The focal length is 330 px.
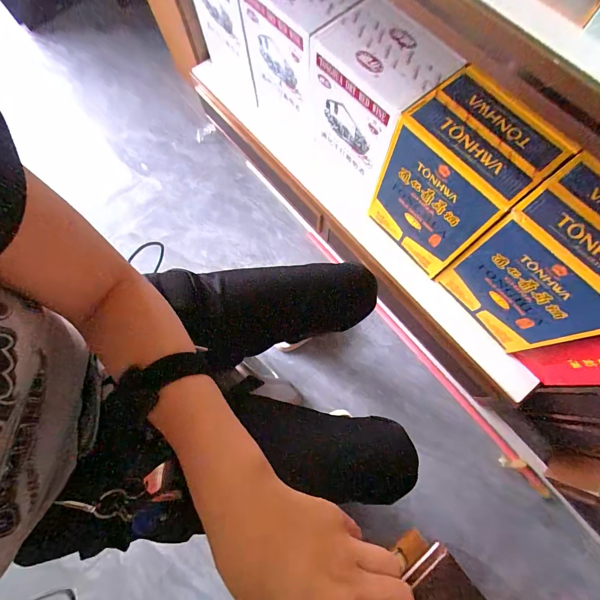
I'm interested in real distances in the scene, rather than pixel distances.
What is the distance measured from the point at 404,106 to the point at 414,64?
8.2cm

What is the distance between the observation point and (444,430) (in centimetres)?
87.3

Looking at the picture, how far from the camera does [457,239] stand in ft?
2.094

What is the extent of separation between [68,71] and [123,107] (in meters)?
0.282

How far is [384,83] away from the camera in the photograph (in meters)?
0.593

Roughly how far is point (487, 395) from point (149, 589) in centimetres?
97.9

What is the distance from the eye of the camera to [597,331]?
0.522m

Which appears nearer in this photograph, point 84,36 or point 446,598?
point 446,598

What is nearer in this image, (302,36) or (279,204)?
(302,36)

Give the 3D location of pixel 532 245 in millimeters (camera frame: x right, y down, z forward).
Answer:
(373, -88, 523)

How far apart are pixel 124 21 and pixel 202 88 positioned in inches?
15.17

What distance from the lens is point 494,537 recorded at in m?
0.879

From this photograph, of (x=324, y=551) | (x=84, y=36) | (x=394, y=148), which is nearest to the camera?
(x=324, y=551)

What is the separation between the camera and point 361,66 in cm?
57.1

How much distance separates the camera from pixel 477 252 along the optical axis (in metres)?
0.626

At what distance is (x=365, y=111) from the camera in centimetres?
62.4

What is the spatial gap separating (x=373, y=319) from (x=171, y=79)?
1.009 meters

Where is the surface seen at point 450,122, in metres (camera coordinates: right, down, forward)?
(0.253, -0.298, 0.549)

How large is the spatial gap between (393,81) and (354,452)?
2.124ft

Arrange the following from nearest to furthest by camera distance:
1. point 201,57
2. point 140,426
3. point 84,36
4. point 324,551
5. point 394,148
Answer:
point 324,551 < point 140,426 < point 394,148 < point 201,57 < point 84,36

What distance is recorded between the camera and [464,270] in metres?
0.695

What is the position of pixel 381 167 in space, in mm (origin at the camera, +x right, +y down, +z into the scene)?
(175, -283, 700)
